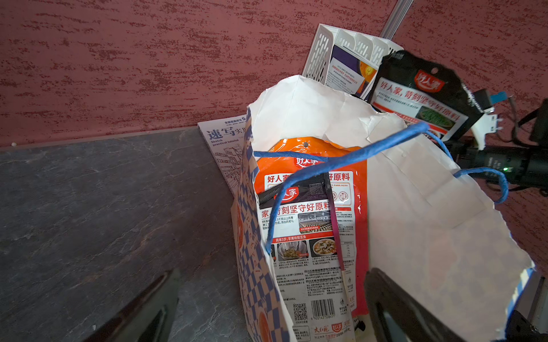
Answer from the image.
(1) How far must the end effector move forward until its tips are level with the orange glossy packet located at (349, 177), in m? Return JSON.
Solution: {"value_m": 0.222}
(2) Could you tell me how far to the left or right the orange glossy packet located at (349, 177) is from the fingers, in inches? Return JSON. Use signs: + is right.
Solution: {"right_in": 5.1}
